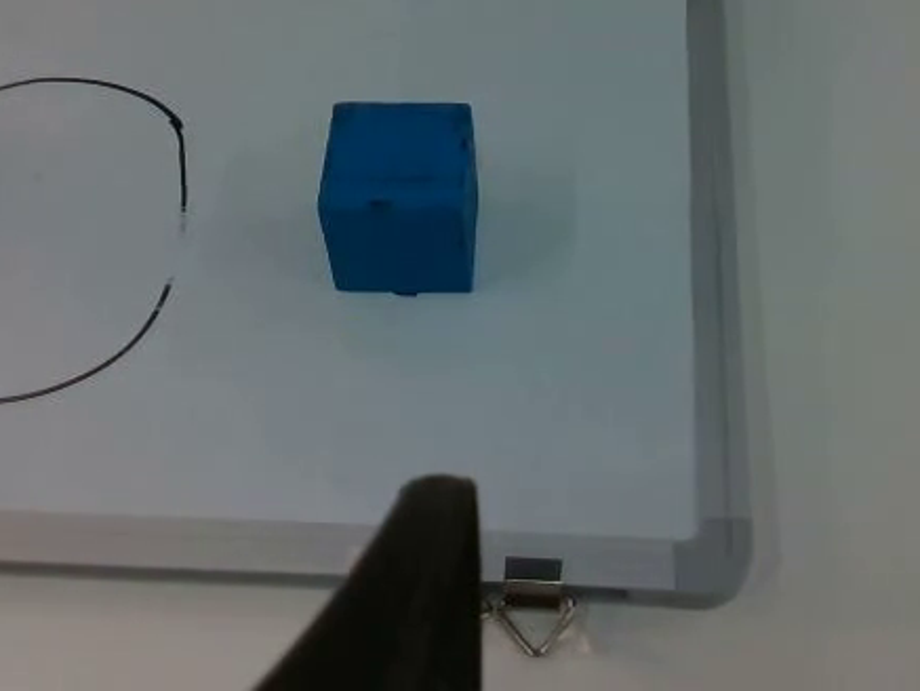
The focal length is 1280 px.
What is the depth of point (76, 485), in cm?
42.1
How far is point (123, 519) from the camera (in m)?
0.413
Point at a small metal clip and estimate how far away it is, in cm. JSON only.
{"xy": [535, 607], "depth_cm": 39.3}
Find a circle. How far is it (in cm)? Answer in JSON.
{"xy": [30, 239], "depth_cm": 48.9}
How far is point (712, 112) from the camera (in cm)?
52.0
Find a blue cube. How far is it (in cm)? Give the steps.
Location: (401, 194)
Edge pixels: (396, 293), (401, 104)
Size in pixels = √((401 - 396)² + (293 - 104)²) = 189 px
Physical size ≈ 6.8 cm
Distance from the camera = focal length × physical size / size in pixels = 1280 × 6.8 / 189 = 46.1 cm
